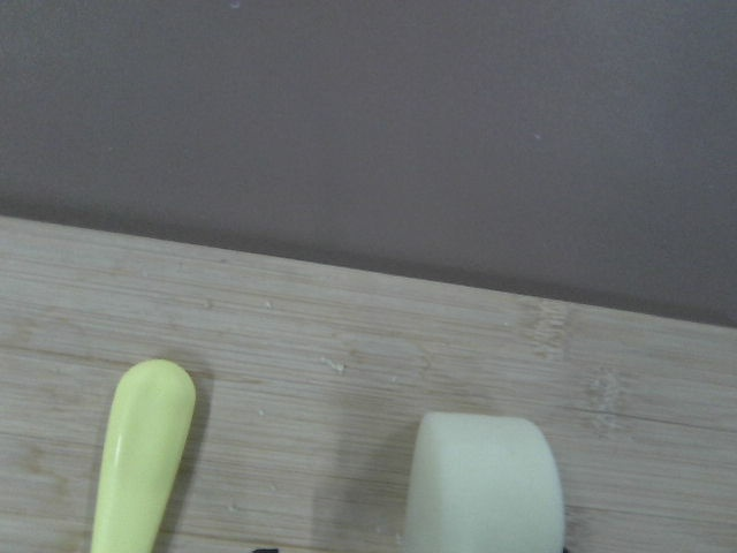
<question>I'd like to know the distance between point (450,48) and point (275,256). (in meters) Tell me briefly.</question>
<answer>Estimated: 0.096 m.</answer>
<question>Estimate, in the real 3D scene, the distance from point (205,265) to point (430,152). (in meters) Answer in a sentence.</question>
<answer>The distance is about 0.086 m.</answer>
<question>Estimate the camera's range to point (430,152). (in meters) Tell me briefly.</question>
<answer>About 0.189 m.</answer>
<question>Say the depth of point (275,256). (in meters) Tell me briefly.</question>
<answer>0.182 m or so.</answer>
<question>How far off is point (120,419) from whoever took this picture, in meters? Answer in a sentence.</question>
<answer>That's 0.150 m.</answer>
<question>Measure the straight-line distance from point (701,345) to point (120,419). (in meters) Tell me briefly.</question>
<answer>Close to 0.183 m.</answer>
